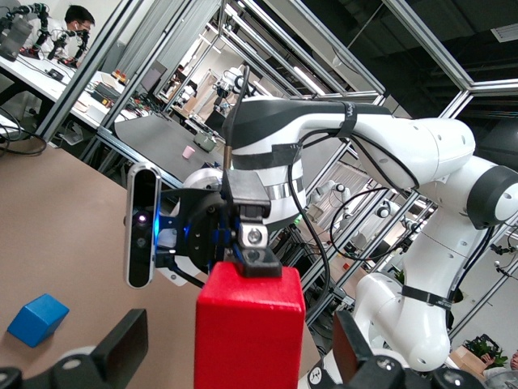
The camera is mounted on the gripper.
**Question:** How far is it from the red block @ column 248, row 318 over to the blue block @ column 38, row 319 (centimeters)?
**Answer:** Approximately 51.5 cm

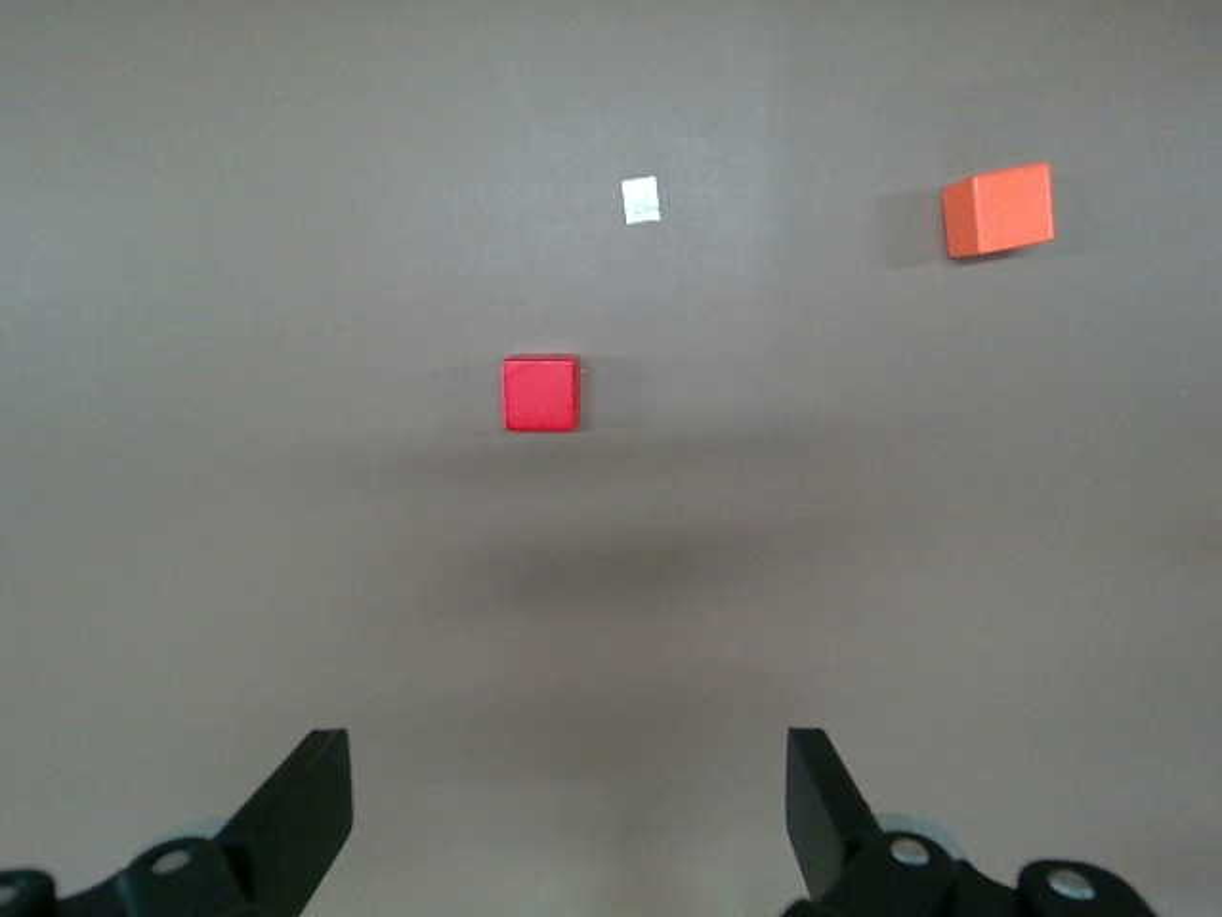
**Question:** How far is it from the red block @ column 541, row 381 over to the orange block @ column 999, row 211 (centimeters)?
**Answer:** Approximately 31.7 cm

